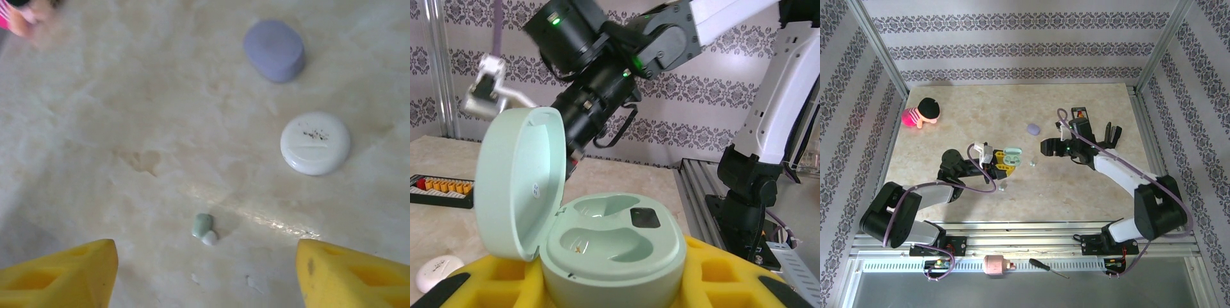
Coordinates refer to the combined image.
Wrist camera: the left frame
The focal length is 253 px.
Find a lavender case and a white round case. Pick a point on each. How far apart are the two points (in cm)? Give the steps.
Lavender case: at (274, 50), depth: about 21.1 cm
White round case: at (315, 143), depth: about 18.3 cm
Gap across the image: about 8.3 cm
Depth gap = 21.1 - 18.3 = 2.8 cm
Total distance = sqrt(gap across the image^2 + depth gap^2) = sqrt(8.3^2 + 2.8^2) = 8.8 cm
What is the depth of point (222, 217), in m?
0.223
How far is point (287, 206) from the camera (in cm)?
20.1
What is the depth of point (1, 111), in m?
0.473
